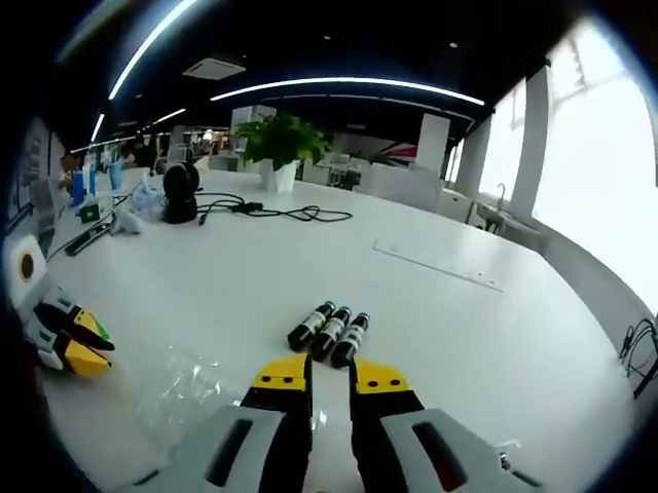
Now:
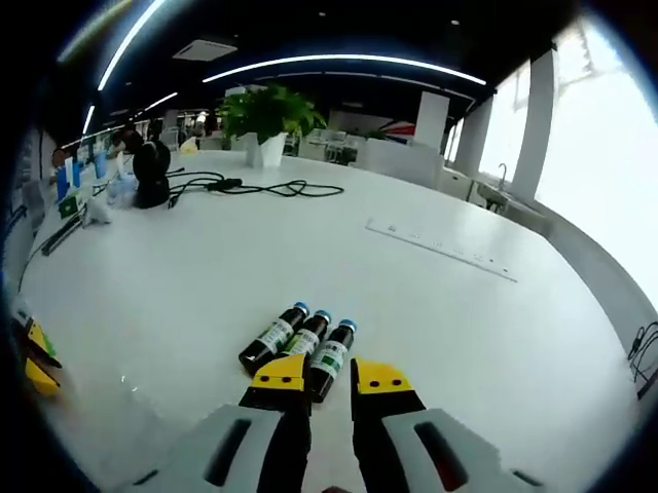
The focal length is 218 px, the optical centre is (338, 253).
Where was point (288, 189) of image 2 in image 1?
[304, 214]
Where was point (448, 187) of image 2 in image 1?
[449, 209]
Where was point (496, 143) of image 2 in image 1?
[495, 163]
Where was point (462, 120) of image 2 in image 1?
[462, 141]
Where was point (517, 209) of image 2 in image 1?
[514, 227]
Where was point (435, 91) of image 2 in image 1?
[436, 113]
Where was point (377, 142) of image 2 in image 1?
[381, 166]
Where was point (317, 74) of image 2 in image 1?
[321, 96]
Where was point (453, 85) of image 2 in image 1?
[454, 107]
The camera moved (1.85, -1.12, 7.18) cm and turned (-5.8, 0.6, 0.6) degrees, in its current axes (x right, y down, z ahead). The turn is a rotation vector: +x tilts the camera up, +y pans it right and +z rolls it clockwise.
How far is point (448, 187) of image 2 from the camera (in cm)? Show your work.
In image 1: (449, 209)
Lens distortion: too large to triangulate
Estimated depth ≈ 253.3 cm
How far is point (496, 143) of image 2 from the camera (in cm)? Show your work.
In image 1: (495, 163)
Lens distortion: too large to triangulate
Estimated depth ≈ 269.8 cm
